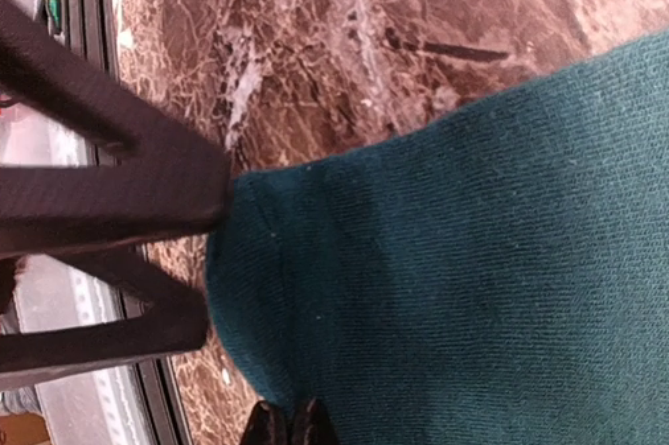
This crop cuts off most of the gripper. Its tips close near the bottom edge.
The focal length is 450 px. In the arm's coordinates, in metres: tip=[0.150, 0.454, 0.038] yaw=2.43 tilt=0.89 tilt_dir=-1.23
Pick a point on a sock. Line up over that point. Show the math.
Sock: pixel (489, 283)
Spot straight below the gripper: (342, 400)
Gap right in the image ≈ 0.026 m
Gap up in the image ≈ 0.029 m
Image right, in the arm's axes = (cos(yaw), sin(yaw)) = (cos(2.43), sin(2.43)) = (-0.757, 0.653)
Image up, in the arm's axes = (-sin(yaw), cos(yaw)) = (-0.653, -0.757)
Move = gap right * image right + gap up * image up = 0.026 * (-0.757, 0.653) + 0.029 * (-0.653, -0.757) = (-0.039, -0.005) m
Target = tip + move = (0.150, 0.454) + (-0.039, -0.005) = (0.111, 0.449) m
Length of the move = sqrt((-0.039)^2 + (-0.005)^2) = 0.039 m
Lined up before the move (within 0.02 m)? 0.039 >= 0.02, so no
